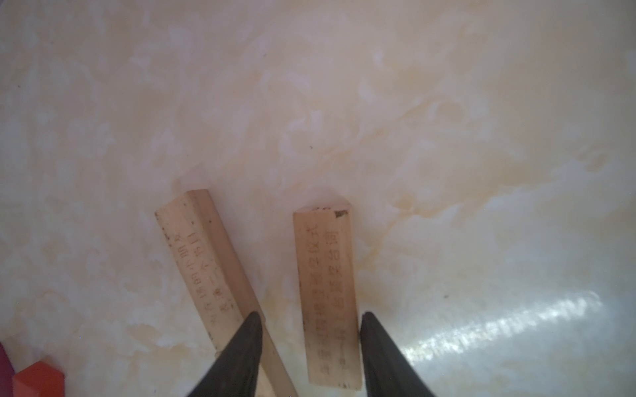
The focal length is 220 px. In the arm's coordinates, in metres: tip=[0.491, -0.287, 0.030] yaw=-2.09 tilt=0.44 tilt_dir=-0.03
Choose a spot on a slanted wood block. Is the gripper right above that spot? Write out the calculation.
Slanted wood block: pixel (326, 298)
Going straight down, the gripper lands at: (311, 322)
Offset right in the image ≈ 0.006 m
Offset up in the image ≈ 0.013 m
Image right, in the arm's axes = (cos(yaw), sin(yaw)) = (cos(-2.09), sin(-2.09)) = (-0.496, -0.868)
Image up, in the arm's axes = (-sin(yaw), cos(yaw)) = (0.868, -0.496)
Move = offset right · image right + offset up · image up = 0.006 · (-0.496, -0.868) + 0.013 · (0.868, -0.496) = (0.008, -0.012) m
New position = tip + move = (0.491, -0.287) + (0.008, -0.012) = (0.499, -0.299) m
Distance to move = √(0.008² + (-0.012)²) = 0.014 m
Lined up (within 0.02 m)? 0.014 < 0.02, so yes
